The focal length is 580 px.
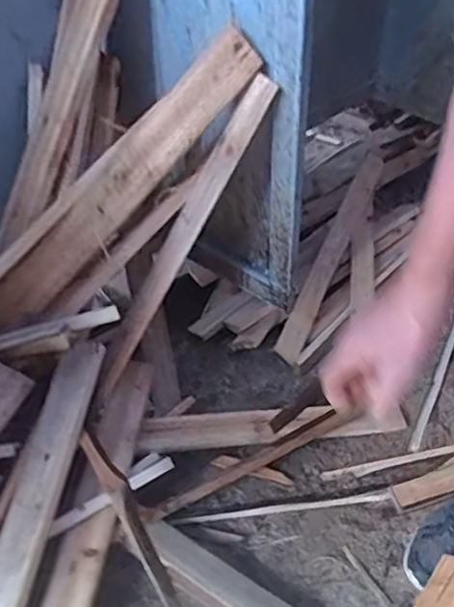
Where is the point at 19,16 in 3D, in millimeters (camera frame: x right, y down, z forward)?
(-230, -317, 831)

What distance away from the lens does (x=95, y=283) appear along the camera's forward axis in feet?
2.614

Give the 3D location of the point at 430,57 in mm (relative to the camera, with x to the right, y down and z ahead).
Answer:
(468, -532, 1404)

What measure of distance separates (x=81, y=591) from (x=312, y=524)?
1.036 feet

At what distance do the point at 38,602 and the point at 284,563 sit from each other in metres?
0.306

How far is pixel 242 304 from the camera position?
42.09 inches

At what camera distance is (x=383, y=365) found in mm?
474

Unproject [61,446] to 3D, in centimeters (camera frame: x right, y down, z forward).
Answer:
(-19.2, 17.5, 71.0)

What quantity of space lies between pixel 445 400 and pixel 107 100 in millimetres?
677

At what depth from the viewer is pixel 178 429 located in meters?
0.845

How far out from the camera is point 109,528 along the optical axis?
0.709 metres

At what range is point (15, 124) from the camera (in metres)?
0.874

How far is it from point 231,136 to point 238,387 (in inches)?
16.56

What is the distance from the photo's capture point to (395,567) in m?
0.728

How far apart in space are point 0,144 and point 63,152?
0.101 meters

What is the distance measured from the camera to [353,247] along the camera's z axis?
1.149 meters

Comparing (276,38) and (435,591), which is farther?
(276,38)

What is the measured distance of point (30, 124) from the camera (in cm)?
84.7

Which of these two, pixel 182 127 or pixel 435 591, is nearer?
pixel 435 591

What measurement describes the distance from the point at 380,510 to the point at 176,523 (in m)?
0.293
